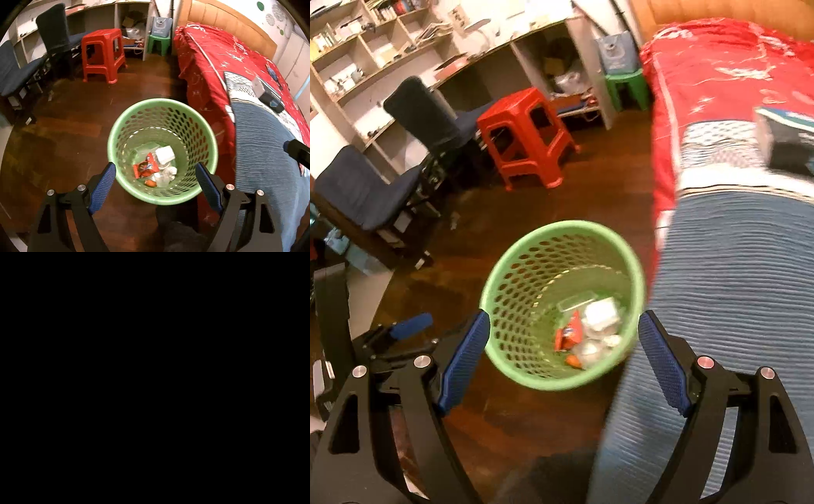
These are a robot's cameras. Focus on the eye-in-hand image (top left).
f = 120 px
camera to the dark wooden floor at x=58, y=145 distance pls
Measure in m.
0.609 meters.

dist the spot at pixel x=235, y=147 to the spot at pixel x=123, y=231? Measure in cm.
61.9 centimeters.

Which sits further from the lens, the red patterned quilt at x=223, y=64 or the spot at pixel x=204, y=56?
The spot at pixel x=204, y=56.

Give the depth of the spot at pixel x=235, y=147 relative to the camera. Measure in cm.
22.2 centimeters.

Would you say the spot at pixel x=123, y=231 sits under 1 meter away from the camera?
Yes.

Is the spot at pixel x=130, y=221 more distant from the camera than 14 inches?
Yes.

